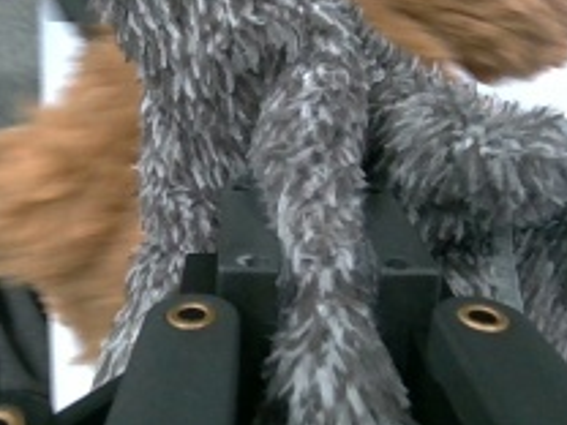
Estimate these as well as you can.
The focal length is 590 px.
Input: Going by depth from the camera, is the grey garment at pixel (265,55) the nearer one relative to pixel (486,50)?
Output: Yes.
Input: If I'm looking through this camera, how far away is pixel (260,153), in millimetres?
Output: 91mm.
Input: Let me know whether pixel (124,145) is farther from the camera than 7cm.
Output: Yes.
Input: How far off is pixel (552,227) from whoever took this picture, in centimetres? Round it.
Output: 10cm.
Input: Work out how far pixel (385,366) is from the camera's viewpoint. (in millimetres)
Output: 71mm.
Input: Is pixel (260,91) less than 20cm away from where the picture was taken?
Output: Yes.
